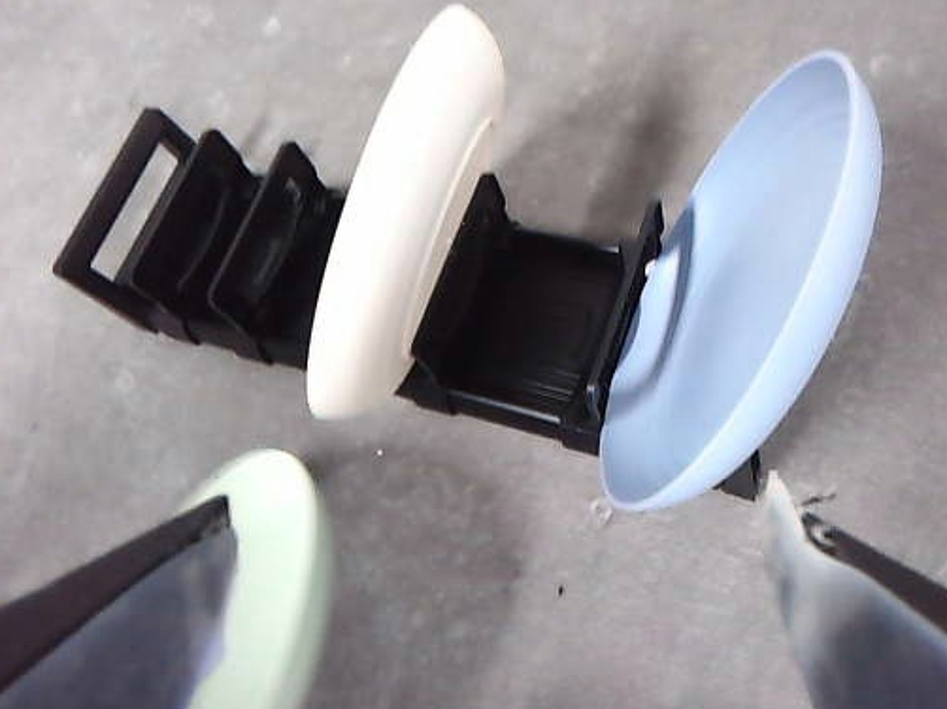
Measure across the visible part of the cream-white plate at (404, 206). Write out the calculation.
Actual size ≈ 17.6 cm
Opposite edges: (326, 418), (478, 18)
Size in the image = sqrt((478 - 326)^2 + (418 - 18)^2) = 428 px
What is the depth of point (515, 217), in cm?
51.3
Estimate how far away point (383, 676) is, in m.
0.423
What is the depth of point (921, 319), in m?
0.421
